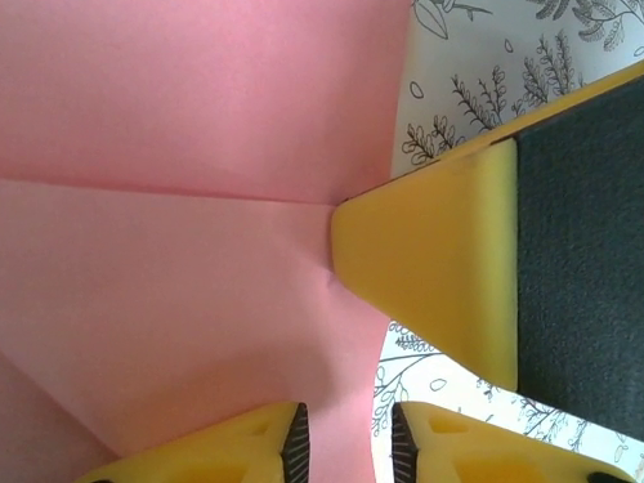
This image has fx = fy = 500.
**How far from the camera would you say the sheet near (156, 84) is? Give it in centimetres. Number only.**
7.0

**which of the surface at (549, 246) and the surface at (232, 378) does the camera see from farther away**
surface at (232, 378)

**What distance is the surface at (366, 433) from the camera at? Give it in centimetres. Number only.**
11.0

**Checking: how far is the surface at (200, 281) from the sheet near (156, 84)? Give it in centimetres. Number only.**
3.0

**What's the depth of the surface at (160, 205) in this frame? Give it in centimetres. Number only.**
7.3

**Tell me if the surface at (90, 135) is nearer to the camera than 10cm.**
Yes

